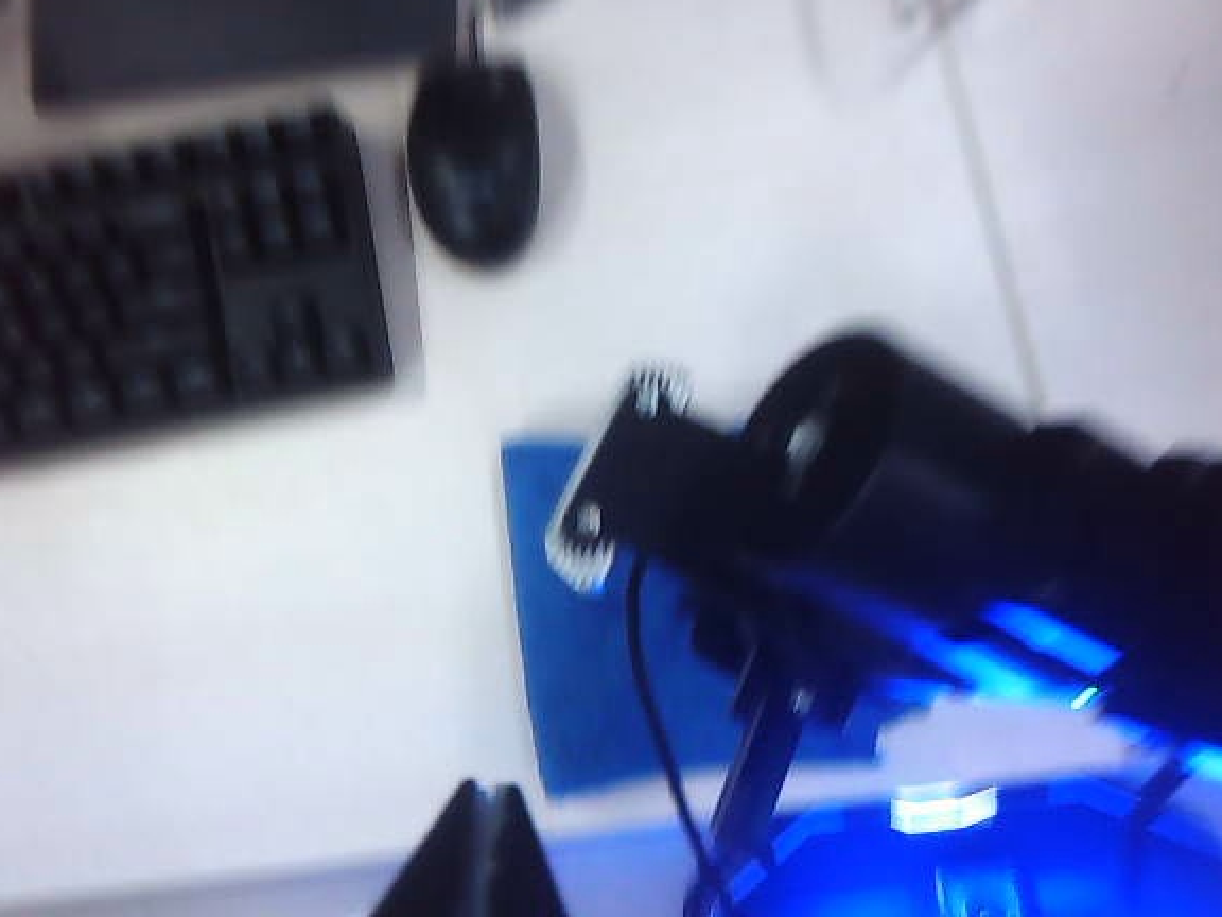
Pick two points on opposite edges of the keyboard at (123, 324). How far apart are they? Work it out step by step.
Physical size ~ 12.9 cm
Opposite edges: (89, 156), (145, 426)
Size in pixels = sqrt((145 - 89)**2 + (426 - 156)**2) = 276 px
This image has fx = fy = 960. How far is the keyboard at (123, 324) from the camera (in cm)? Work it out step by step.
Depth = focal length * physical size / size in pixels = 960 * 12.9 / 276 = 44.9 cm
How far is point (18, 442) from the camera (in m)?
0.44
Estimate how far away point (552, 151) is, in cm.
47.3
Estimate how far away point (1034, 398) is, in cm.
42.1
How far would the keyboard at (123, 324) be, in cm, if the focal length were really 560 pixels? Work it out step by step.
Depth = focal length * physical size / size in pixels = 560 * 12.9 / 276 = 26.2 cm
